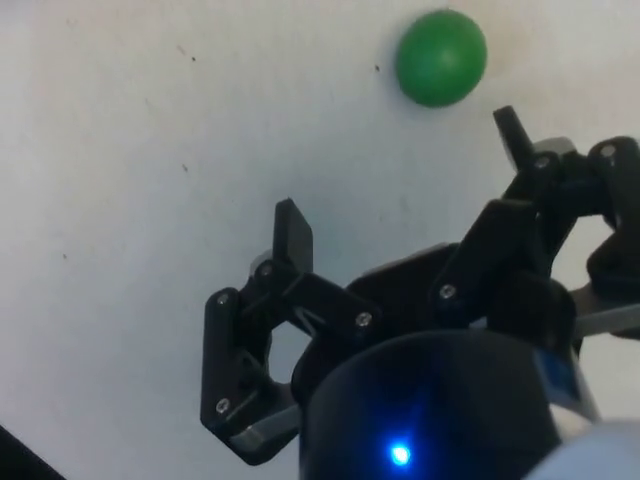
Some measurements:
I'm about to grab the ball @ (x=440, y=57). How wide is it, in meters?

0.04m

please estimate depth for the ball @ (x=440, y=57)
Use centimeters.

27cm

